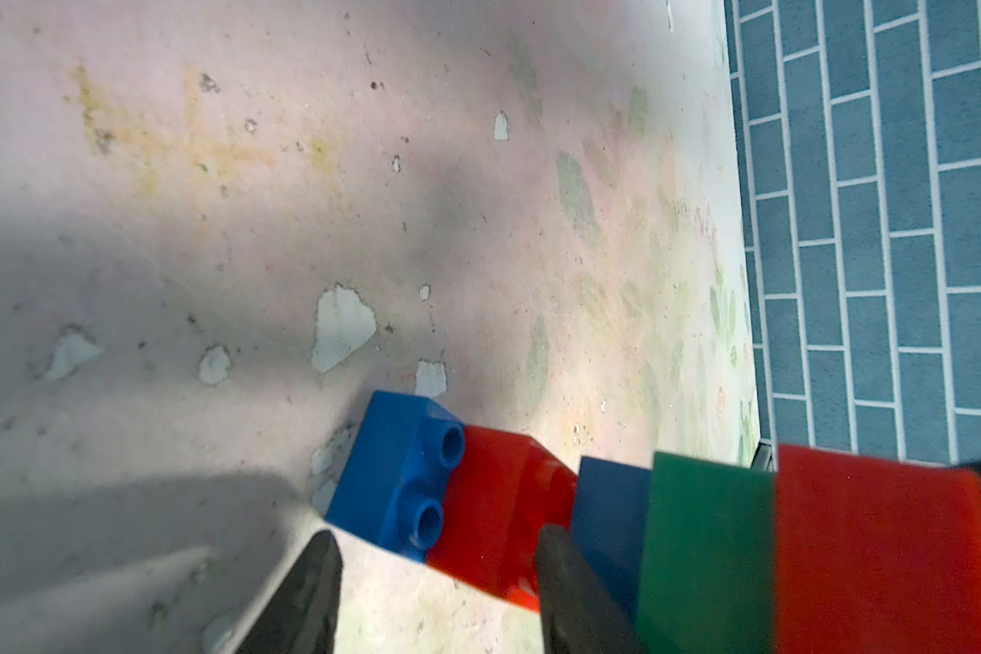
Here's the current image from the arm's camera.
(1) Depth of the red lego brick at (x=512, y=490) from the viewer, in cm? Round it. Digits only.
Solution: 10
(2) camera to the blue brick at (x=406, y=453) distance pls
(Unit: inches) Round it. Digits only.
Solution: 4
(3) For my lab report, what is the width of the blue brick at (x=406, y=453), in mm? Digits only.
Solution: 23
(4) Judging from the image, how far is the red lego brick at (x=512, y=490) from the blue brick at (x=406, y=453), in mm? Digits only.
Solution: 24
